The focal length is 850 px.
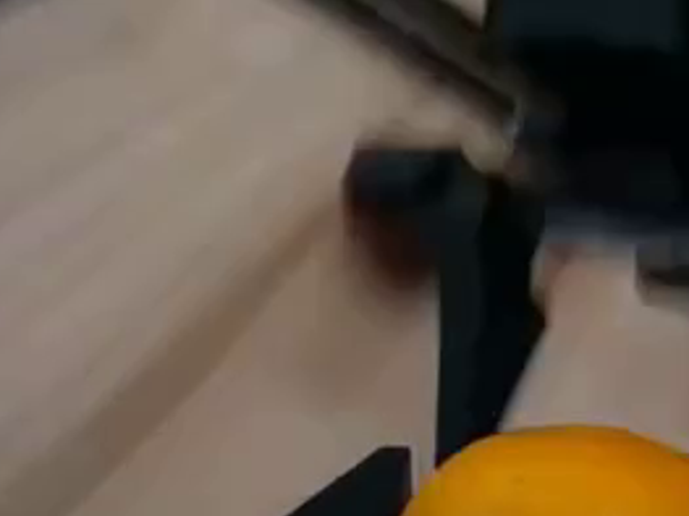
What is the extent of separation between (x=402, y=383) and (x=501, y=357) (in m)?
0.253

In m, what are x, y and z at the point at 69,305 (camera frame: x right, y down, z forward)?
(-0.141, 0.026, 0.478)

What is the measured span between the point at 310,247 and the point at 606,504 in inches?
18.00

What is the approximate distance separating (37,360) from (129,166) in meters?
0.139

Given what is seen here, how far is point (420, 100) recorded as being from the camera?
0.630m

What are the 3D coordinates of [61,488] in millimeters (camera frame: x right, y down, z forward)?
(-130, 109, 417)

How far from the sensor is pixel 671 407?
502 millimetres

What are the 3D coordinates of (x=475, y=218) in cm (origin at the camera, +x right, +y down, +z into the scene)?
(3.5, -1.0, 22.7)

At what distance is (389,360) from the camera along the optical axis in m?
0.490

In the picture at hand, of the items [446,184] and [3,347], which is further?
[3,347]

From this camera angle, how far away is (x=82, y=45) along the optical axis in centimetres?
59.7

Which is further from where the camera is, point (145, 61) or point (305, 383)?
point (145, 61)

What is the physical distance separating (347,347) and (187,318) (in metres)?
0.088

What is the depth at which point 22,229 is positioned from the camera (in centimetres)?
50.3

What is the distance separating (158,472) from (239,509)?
1.69 inches

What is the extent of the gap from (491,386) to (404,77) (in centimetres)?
44.8

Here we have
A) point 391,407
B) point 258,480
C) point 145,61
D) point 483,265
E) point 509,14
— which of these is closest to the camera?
point 509,14

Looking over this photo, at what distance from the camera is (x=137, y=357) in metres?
0.466

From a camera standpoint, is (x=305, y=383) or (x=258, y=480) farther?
(x=305, y=383)

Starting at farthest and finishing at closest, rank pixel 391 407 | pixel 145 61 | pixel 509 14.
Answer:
1. pixel 145 61
2. pixel 391 407
3. pixel 509 14

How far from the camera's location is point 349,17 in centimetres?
67.3

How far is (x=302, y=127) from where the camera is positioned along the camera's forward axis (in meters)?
0.591

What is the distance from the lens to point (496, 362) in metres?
0.230
